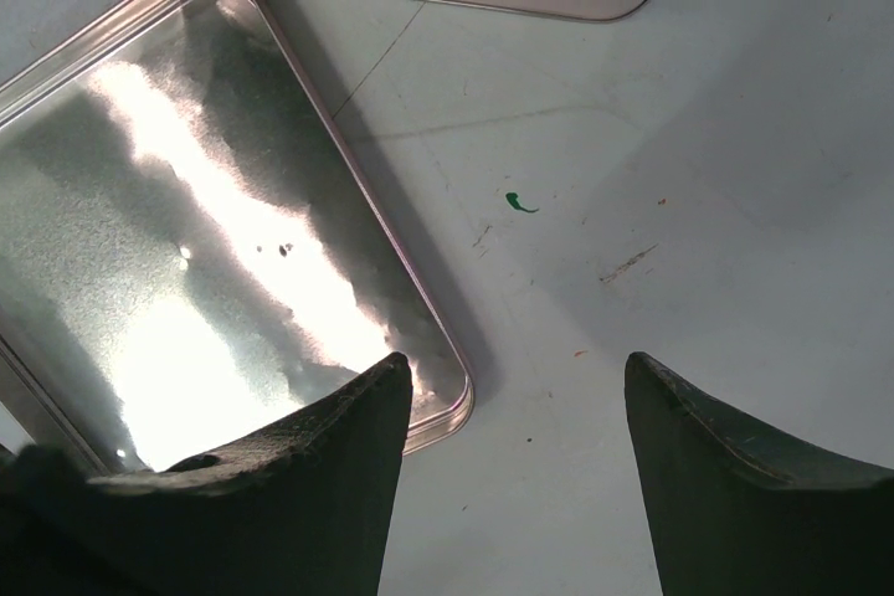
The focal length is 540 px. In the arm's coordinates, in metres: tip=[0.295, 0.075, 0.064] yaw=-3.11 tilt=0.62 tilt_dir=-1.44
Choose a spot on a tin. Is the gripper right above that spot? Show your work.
Tin: pixel (173, 248)
Going straight down, the gripper lands at: (528, 304)
Error right in the picture ≈ -0.139 m
Error up in the picture ≈ 0.021 m
Picture right, in the arm's axes = (cos(yaw), sin(yaw)) = (cos(-3.11), sin(-3.11)) = (-1.000, -0.032)
Picture up, in the arm's axes = (-sin(yaw), cos(yaw)) = (0.032, -1.000)
Move = error right × picture right + error up × picture up = -0.139 × (-1.000, -0.032) + 0.021 × (0.032, -1.000) = (0.140, -0.017) m
Goal = tip + move = (0.295, 0.075) + (0.140, -0.017) = (0.435, 0.058) m
Length of the move = √(0.140² + (-0.017)²) = 0.141 m
Lined up (within 0.02 m)? 0.141 ≥ 0.02, so no
